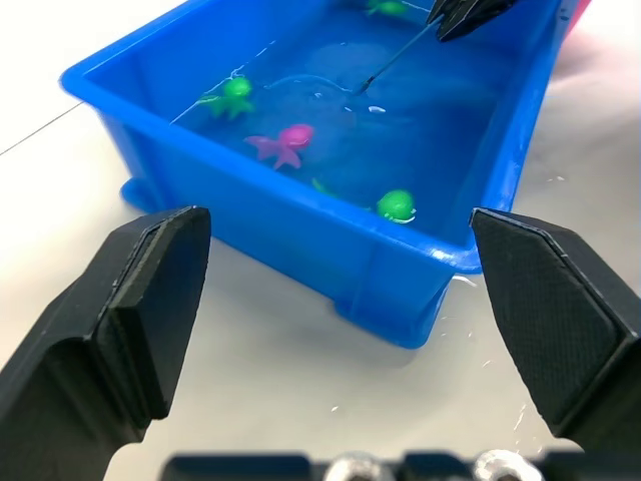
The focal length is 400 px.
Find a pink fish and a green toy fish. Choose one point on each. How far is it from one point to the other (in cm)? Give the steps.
Pink fish: pixel (294, 137), depth: about 23.9 cm
Green toy fish: pixel (232, 104), depth: about 25.4 cm
Gap across the image: about 4.9 cm
Depth gap = 25.4 - 23.9 = 1.5 cm
Total distance = sqrt(gap across the image^2 + depth gap^2) = sqrt(4.9^2 + 1.5^2) = 5.1 cm
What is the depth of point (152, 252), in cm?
6.7
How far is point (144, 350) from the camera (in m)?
0.06
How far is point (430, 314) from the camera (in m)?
0.18
